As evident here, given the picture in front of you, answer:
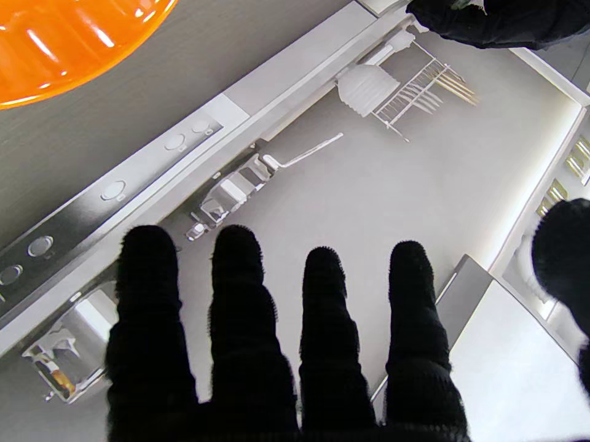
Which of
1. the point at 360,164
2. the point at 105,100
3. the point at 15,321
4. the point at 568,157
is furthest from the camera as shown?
the point at 568,157

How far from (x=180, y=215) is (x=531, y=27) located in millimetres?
402

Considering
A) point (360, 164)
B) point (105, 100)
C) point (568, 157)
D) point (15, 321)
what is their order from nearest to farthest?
point (105, 100)
point (15, 321)
point (360, 164)
point (568, 157)

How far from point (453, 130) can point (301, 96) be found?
0.263 metres

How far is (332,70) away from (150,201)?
0.352 metres

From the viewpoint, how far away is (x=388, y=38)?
1.938 ft

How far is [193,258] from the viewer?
1.410 feet

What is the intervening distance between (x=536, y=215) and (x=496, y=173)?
3.64 inches

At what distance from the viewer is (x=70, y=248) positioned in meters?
0.420

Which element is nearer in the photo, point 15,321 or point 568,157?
point 15,321

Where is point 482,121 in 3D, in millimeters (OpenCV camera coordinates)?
(329, -174, 569)

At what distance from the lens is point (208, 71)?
0.432 metres

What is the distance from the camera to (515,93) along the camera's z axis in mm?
609

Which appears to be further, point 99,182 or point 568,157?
point 568,157

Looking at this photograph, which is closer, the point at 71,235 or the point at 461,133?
the point at 71,235

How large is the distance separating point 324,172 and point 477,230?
24.8cm

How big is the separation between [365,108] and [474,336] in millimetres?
372

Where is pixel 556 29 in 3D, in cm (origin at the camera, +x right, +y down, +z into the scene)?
(16.6, -12.2, 20.1)

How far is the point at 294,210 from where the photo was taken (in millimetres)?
468

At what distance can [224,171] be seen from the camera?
18.52 inches

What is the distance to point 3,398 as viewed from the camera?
0.364m

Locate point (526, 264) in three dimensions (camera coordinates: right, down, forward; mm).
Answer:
(350, 67, 488)

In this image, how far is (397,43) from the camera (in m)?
0.592
